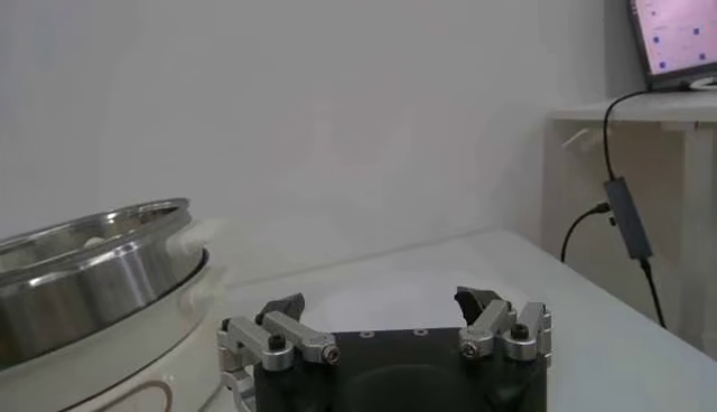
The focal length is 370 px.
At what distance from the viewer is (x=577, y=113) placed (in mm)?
644

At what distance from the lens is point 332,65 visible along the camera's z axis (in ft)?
2.078

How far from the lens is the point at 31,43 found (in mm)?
570

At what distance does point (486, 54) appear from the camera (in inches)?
26.20

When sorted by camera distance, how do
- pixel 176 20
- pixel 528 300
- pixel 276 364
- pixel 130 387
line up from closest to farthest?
pixel 276 364 → pixel 130 387 → pixel 528 300 → pixel 176 20

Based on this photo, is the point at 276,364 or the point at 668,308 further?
the point at 668,308

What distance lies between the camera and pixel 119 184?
2.144ft

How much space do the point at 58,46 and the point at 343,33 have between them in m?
0.447

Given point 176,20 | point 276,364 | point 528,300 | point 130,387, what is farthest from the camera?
point 176,20

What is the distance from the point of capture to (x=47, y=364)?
308 millimetres

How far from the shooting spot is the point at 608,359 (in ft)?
1.226

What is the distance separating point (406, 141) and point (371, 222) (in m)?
0.167

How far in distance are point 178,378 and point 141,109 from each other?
460 millimetres

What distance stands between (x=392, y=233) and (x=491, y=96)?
12.48 inches

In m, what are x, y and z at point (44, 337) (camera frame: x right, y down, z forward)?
(-0.267, 0.107, 0.309)

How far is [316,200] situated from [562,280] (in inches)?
16.76

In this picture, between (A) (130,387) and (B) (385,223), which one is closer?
(A) (130,387)

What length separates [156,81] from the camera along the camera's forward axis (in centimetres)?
61.0

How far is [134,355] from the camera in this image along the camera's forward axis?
346 mm

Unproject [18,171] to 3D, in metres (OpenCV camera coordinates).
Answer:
(-0.584, -0.065, 0.625)

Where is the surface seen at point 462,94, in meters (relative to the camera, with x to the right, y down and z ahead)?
(0.182, -0.212, 0.679)

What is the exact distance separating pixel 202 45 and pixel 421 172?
1.432 feet
